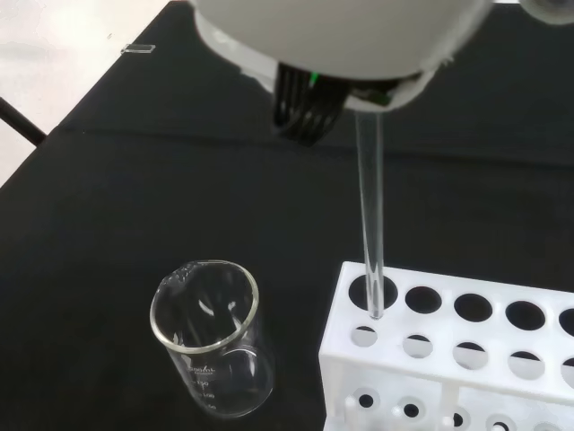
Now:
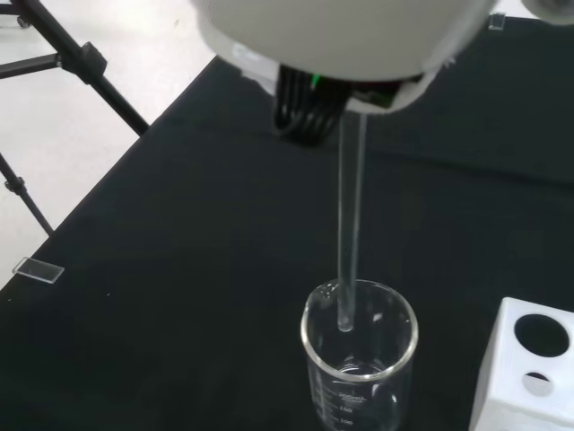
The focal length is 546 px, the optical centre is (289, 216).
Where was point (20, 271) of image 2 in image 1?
out of view
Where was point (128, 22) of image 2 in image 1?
[60, 39]
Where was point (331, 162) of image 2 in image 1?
[220, 156]
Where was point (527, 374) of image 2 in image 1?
[357, 328]
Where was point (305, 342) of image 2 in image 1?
[154, 328]
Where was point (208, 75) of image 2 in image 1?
[105, 83]
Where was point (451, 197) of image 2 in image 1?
[330, 178]
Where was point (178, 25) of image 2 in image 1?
[111, 38]
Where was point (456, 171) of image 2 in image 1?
[336, 154]
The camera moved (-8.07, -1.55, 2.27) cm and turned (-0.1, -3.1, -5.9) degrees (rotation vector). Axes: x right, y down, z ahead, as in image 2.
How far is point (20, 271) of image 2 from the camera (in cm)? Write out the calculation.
Same point in image 1: out of view, so can't triangulate
Depth by eye: about 51.4 cm
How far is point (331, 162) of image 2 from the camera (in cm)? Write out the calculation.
Same point in image 1: (220, 156)
Lens distortion: small
Corrected for the turn = (220, 156) rotated by (0.1, 3.1, 5.9) degrees = (256, 150)
Parallax in x = 256 - 331 = -75 px
Pixels from centre = 256 - 289 = -33 px
Depth = (focal length * move right - pixels from centre * move ahead) / parallax = (546 * (-8.07) - (-33) * 2.27) / (-75) = (-4406.22 - (-74.91)) / (-75) = -4331.31 / (-75) = 57.8 cm
